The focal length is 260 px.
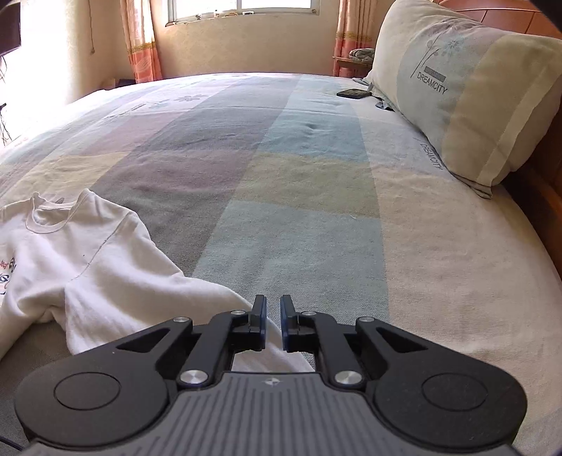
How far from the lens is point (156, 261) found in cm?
22.1

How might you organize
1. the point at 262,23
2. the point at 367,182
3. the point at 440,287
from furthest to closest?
1. the point at 262,23
2. the point at 367,182
3. the point at 440,287

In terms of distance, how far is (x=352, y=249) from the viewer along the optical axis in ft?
0.797

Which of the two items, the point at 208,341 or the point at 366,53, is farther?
the point at 366,53

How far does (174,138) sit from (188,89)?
0.573 m

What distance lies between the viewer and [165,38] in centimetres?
177.7

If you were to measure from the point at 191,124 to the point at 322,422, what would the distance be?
56.1 cm

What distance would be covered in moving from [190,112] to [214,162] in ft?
1.007

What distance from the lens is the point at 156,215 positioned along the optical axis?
0.281 meters

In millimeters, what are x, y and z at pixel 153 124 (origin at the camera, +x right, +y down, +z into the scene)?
(-278, -273, 525)

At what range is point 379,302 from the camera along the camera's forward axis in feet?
0.657

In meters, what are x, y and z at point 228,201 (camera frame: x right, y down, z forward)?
(-0.050, -0.046, 0.298)

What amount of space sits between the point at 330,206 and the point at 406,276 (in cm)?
11.7

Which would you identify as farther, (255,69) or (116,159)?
(255,69)

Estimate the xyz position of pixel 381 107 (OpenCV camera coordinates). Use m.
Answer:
(0.324, -0.394, 0.651)

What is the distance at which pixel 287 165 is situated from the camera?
0.356 m

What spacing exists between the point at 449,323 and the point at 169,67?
9.052 feet

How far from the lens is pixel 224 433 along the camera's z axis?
0.130 ft

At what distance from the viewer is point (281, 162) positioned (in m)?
0.360

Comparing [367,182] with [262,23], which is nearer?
[367,182]

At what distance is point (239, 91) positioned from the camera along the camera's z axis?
744mm

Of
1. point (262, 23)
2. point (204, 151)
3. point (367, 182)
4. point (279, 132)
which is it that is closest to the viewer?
point (367, 182)

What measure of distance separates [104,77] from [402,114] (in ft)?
9.069
